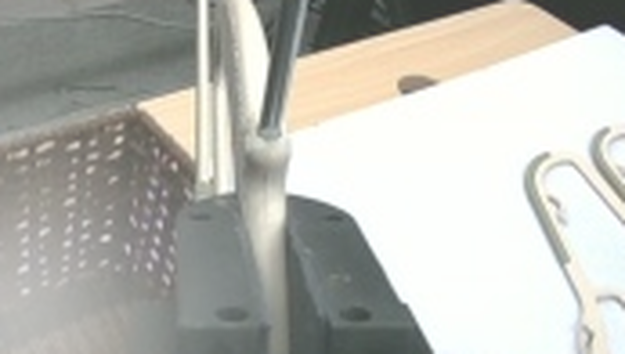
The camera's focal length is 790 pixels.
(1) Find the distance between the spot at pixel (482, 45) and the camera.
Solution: Around 79.3 cm
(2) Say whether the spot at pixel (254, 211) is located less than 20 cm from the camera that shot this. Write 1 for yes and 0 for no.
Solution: 1
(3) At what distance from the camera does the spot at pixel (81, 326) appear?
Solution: Around 40.7 cm
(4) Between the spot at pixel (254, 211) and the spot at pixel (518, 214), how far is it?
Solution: Around 49.2 cm
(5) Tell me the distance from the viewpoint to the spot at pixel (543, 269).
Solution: Around 53.3 cm
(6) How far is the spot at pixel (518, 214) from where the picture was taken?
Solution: Around 57.2 cm
